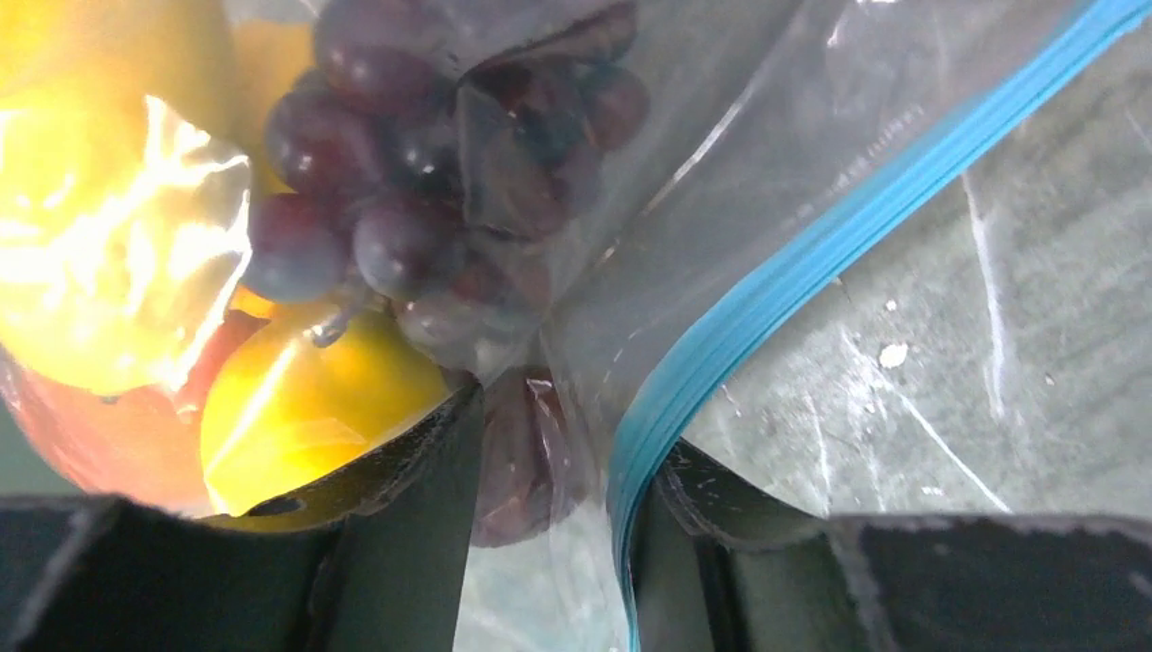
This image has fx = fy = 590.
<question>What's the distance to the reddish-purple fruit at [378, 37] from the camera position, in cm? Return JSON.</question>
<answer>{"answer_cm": 11.4}</answer>
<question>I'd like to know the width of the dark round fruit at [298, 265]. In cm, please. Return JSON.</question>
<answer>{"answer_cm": 1.7}</answer>
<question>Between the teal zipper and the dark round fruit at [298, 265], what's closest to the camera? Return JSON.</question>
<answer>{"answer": "dark round fruit"}</answer>
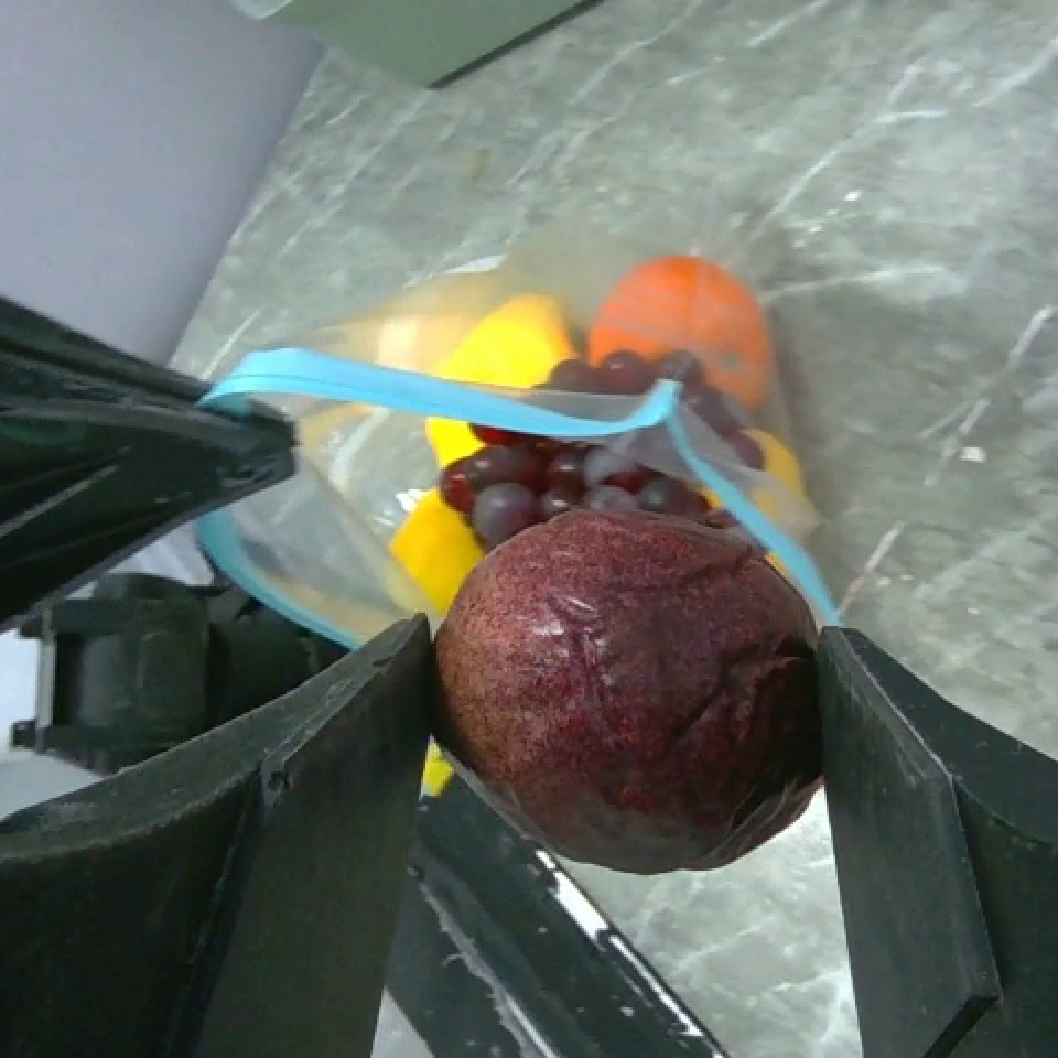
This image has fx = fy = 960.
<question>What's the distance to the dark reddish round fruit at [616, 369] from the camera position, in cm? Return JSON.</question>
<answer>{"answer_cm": 35.7}</answer>
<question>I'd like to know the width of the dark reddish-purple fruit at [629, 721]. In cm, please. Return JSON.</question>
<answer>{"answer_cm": 5.3}</answer>
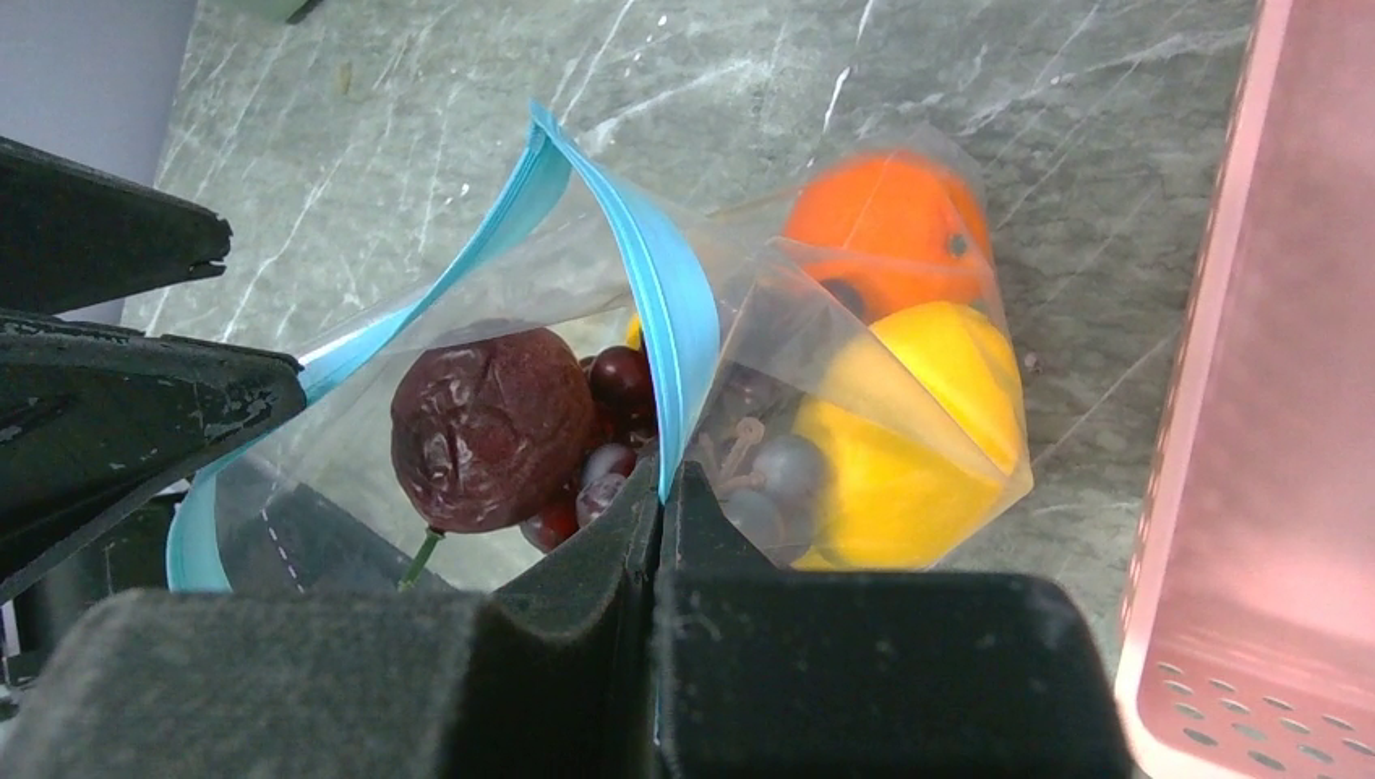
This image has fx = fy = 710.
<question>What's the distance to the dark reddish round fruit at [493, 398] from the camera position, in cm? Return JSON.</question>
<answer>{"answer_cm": 19.3}</answer>
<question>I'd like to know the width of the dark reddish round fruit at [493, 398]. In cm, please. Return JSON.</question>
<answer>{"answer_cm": 5.7}</answer>
